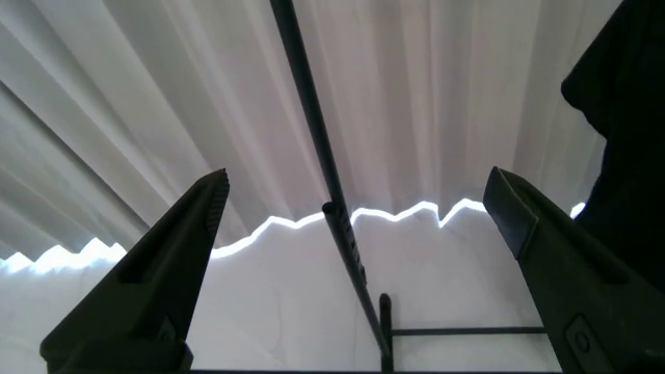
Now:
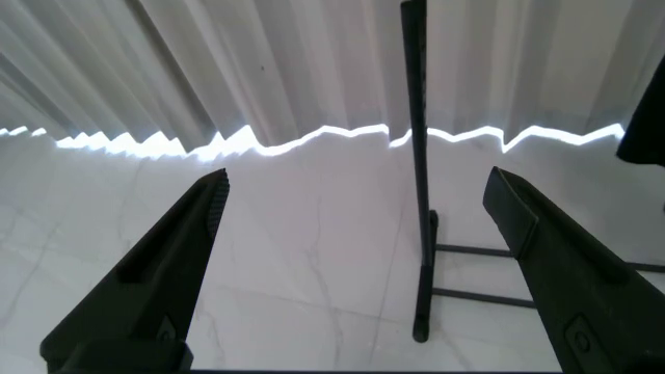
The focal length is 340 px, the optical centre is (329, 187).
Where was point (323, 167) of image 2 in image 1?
[276, 260]
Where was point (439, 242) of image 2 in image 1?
[393, 327]
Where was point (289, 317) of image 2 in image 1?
out of view
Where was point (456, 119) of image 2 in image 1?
[394, 200]
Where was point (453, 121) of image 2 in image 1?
[391, 201]
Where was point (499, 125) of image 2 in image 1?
[433, 199]
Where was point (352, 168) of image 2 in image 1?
[304, 259]
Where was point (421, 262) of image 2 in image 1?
[380, 356]
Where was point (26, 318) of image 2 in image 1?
out of view
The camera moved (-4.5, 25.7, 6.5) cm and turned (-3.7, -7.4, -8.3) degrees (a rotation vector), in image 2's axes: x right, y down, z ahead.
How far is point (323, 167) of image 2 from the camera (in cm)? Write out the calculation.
Same point in image 1: (276, 260)
Lens distortion: small
Corrected for the turn = (276, 260) rotated by (3.7, 7.4, 8.3) degrees = (312, 232)
Disparity in y = 232 - 167 = 65 px
Pixels from centre = 232 - 187 = 45 px
Depth = (focal length * move down - pixels from centre * move ahead) / disparity = (340 * 25.7 - 45 * 6.5) / 65 = (8738 - 292.5) / 65 = 8445.5 / 65 = 129.9 cm
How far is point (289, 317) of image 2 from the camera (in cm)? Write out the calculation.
Same point in image 1: out of view, so can't triangulate
Depth by eye ≈ 95.6 cm
